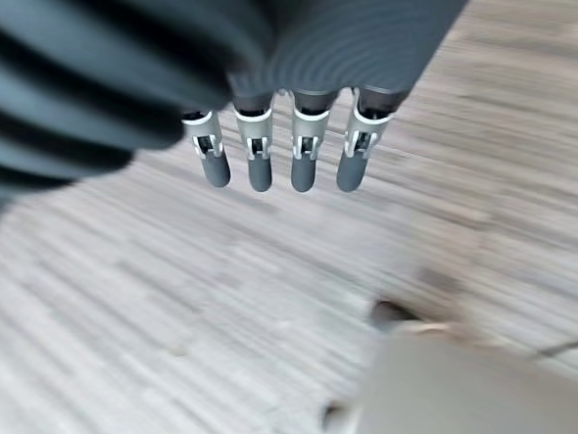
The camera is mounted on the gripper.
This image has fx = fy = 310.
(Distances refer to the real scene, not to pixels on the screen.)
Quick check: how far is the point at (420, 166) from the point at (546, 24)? 0.30 m
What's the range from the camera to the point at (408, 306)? 0.55 m
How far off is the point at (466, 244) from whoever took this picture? 0.54 m
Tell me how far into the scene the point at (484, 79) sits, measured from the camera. 0.56 m
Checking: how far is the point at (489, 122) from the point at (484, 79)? 0.08 m
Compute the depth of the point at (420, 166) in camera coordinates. 0.57 m
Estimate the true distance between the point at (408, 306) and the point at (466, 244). 0.14 m
